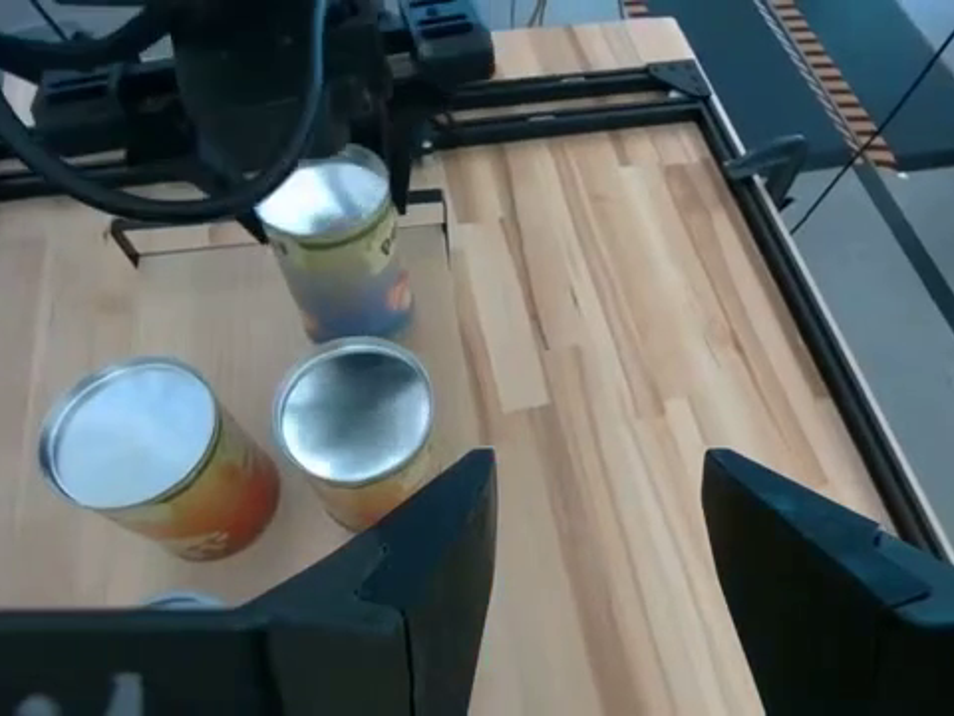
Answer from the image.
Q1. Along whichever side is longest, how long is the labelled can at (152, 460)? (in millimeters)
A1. about 108 millimeters

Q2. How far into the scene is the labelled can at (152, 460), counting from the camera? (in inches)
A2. about 10.4 inches

